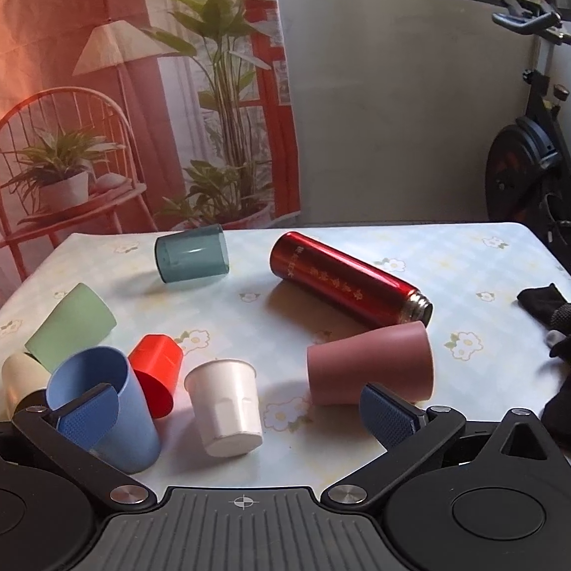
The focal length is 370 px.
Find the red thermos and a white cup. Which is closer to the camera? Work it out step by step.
Red thermos: pixel (348, 285), depth: about 37.3 cm
White cup: pixel (227, 411), depth: about 27.6 cm
Depths: 27.6 < 37.3
Closer to the camera: white cup
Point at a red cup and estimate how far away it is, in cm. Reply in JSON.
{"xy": [157, 372], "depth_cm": 31.6}
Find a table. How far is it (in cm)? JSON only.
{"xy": [480, 270], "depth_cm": 42.8}
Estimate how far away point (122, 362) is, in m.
0.266
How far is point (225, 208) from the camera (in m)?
1.124
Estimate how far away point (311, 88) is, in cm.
120.5
